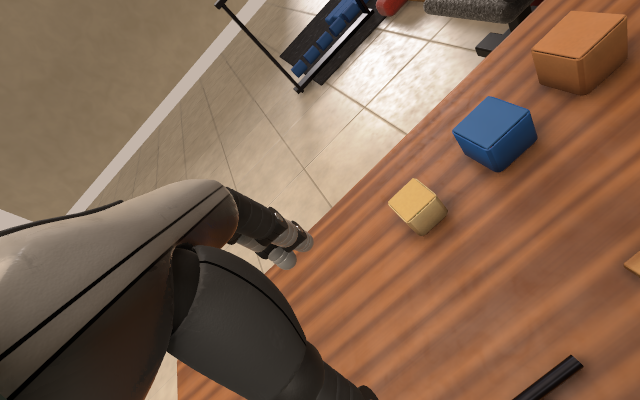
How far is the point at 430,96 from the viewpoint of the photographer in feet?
6.09

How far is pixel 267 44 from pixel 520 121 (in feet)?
14.80

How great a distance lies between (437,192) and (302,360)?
0.57m

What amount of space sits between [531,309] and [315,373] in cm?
45.0

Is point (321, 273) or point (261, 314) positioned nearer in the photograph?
point (261, 314)

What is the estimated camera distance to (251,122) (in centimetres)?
335.8

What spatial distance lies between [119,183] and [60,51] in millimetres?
2948

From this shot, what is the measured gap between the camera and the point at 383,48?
2.45 metres

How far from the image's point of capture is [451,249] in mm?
541

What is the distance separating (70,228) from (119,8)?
320.23 inches

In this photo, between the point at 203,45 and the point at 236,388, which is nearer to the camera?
the point at 236,388

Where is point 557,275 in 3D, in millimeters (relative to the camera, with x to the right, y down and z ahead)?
(319, 102, 431)

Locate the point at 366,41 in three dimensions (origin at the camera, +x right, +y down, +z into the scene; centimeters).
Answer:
(38.8, -132.1, 267.0)

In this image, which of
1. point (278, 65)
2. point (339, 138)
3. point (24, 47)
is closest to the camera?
point (339, 138)

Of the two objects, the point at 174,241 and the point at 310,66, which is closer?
the point at 174,241

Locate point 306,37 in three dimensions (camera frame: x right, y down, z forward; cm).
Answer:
(-14.8, -178.7, 352.3)

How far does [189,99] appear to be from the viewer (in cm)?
570.6

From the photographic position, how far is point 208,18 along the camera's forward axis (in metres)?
6.81

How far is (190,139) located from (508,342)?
4.62m

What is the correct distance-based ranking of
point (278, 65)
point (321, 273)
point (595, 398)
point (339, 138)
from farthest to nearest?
point (278, 65), point (339, 138), point (321, 273), point (595, 398)

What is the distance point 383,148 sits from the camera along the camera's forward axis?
188.5 centimetres

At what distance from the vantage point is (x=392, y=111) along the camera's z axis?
6.571ft

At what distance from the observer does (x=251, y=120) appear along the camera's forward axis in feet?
11.11
